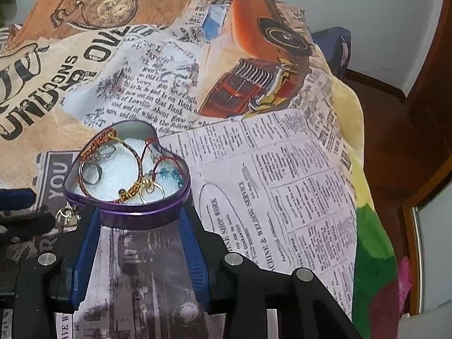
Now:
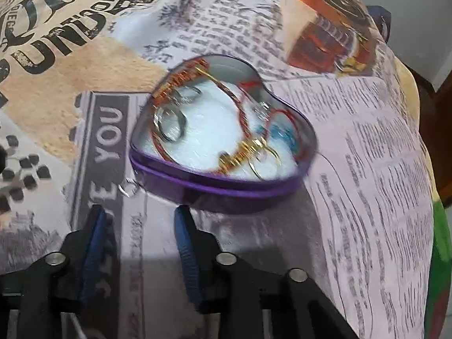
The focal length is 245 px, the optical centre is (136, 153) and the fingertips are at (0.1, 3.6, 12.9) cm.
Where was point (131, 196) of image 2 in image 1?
[69, 219]
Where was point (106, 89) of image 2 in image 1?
[57, 149]
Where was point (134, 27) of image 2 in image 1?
[78, 101]
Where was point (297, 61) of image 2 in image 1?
[208, 110]
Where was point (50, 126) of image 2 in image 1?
[20, 177]
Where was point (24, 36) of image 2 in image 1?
[2, 106]
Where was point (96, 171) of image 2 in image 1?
[49, 205]
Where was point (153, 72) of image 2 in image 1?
[90, 134]
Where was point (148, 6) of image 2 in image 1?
[91, 80]
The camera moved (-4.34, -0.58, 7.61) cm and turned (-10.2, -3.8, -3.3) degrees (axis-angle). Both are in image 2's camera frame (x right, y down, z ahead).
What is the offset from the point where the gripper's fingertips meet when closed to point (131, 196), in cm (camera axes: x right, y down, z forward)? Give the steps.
Match in image 1: (69, 219)
Lens distortion: too large to triangulate
Depth by eye ≈ 13.4 cm
Right of the camera = (x - centre x) × depth / focal length = (131 - 136) × 13.4 / 245 = -0.3 cm
Down from the camera = (y - centre y) × depth / focal length = (196 - 153) × 13.4 / 245 = 2.4 cm
Offset = (right, down, depth) - fingertips = (-0.3, 2.4, 13.4) - (0.1, 3.6, 12.9) = (-0.4, -1.2, 0.5) cm
Is that point where the fingertips would close? maybe
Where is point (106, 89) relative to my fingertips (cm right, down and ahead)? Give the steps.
Match in image 1: (57, 149)
Lens distortion: too large to triangulate
Depth by eye ≈ 17.7 cm
Right of the camera ≈ -2.2 cm
Down from the camera ≈ -4.8 cm
Offset = (right, down, depth) - fingertips = (-2.2, -4.8, 17.7) - (0.1, 3.6, 12.9) = (-2.3, -8.4, 4.8) cm
Is that point where the fingertips would close? no
